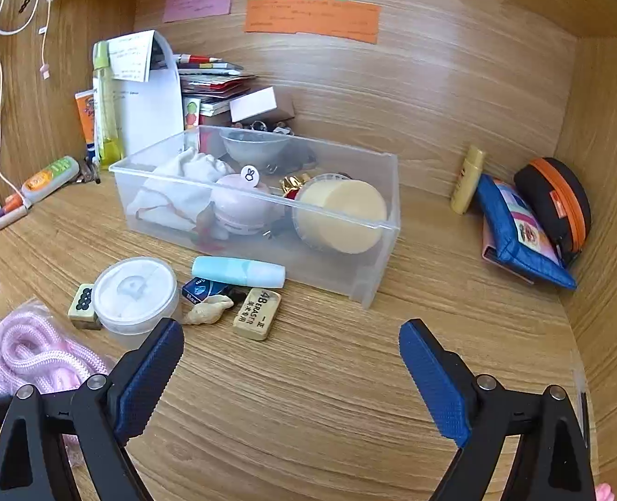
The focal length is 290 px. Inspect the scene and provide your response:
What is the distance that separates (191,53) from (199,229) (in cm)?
38.5

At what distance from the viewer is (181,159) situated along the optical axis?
0.879 ft

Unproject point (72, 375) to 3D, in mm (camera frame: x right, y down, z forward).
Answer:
(-131, 73, 109)

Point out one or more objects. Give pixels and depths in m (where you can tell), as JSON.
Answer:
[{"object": "yellow bottle", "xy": [105, 101], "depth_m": 0.306}, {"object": "black-orange case", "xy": [558, 202]}, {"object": "blue pouch", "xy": [521, 235], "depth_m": 0.238}, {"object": "clear plastic bin", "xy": [383, 262]}, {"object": "white round tub", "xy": [135, 295], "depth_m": 0.162}, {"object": "orange-green tube", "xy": [49, 176], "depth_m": 0.289}]

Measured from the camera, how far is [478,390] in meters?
0.065

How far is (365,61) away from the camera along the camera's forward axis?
0.340m

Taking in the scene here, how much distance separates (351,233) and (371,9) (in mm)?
348

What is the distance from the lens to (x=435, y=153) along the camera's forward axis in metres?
0.385

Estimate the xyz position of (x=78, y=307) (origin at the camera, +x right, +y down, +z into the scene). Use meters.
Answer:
(-0.165, 0.043, 0.155)

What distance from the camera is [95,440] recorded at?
0.133 ft

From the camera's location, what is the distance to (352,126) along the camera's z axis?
0.401 m

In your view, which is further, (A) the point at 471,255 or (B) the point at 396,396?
(A) the point at 471,255

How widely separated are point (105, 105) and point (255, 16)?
10.70 inches

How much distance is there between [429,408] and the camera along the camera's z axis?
7.9 cm

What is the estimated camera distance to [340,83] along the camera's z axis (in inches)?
14.54

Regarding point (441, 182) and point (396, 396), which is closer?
point (396, 396)

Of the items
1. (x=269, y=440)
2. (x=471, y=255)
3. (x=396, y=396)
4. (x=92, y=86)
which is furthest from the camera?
(x=92, y=86)

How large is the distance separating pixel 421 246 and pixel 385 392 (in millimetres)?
184
